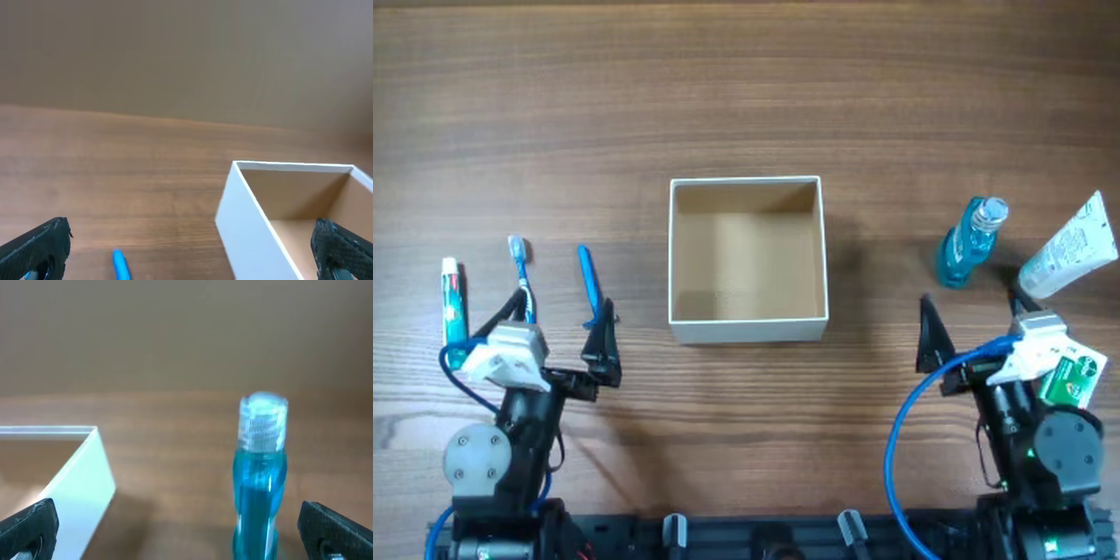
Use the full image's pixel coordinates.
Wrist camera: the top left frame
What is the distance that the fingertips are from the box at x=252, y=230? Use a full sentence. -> The gap between the jaw tips and the box at x=252, y=230 is about 169 mm.
